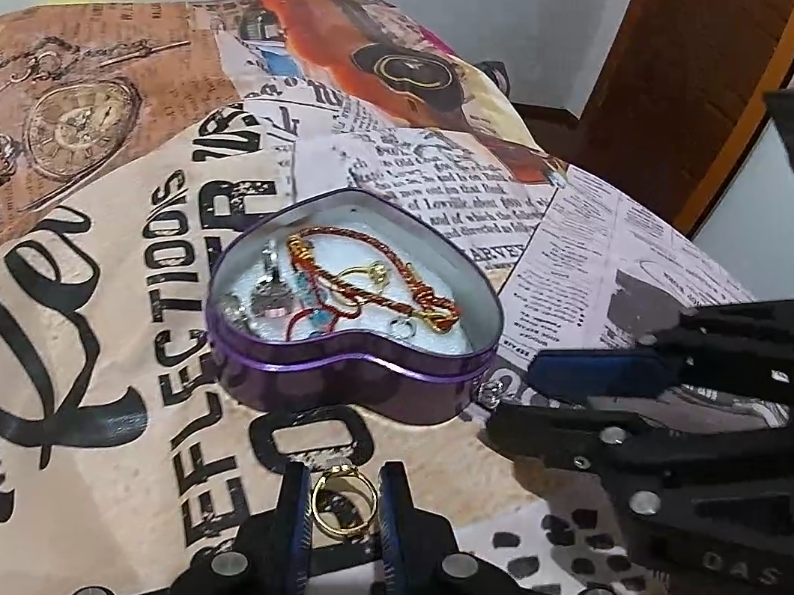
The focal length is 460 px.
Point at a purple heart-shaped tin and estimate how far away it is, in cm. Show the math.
Position in the image: (347, 374)
Edges: (207, 290), (504, 317)
Size in the image = √((504 - 207)² + (317 - 290)²) = 298 px
Physical size ≈ 10.2 cm
Distance from the camera = focal length · physical size / size in the image = 460 · 10.2 / 298 = 15.7 cm
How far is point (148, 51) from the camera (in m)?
0.384
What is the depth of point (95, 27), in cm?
36.9
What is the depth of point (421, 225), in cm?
18.1
